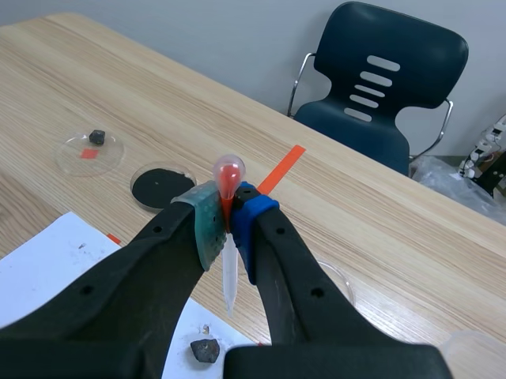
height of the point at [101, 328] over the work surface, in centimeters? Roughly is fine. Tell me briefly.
Its height is 28 cm.

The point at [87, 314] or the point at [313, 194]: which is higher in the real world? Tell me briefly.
The point at [87, 314] is higher.

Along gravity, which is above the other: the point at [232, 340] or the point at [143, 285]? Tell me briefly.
It's the point at [143, 285].

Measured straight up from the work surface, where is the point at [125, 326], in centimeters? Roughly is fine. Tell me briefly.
It's 27 cm up.

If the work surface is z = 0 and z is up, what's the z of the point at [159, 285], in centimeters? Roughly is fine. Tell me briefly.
It's 27 cm up.

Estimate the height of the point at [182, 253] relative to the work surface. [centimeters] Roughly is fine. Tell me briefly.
Its height is 26 cm.

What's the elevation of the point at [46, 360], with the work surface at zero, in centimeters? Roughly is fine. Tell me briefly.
It's 30 cm up.

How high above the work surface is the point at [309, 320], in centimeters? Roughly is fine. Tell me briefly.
It's 29 cm up.

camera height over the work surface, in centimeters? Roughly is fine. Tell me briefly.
The camera is at 35 cm.

